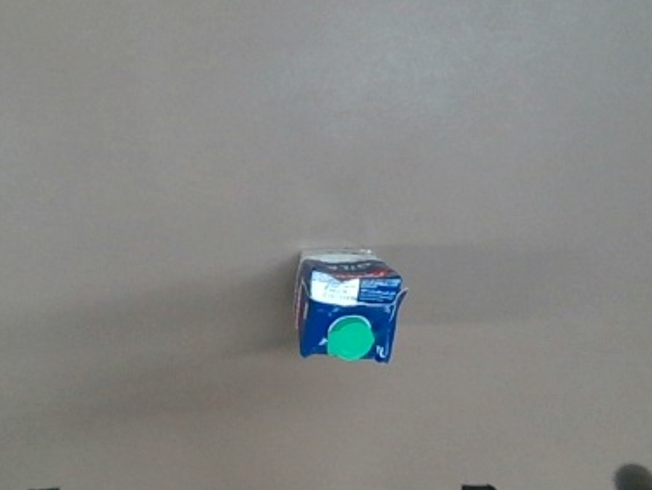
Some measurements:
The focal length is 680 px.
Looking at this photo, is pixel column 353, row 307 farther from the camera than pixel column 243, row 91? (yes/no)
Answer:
No.
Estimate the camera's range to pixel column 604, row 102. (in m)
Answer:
0.663
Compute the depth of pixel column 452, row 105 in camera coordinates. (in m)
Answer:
0.663
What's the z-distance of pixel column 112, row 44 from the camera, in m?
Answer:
0.655
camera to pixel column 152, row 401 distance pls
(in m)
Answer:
0.704
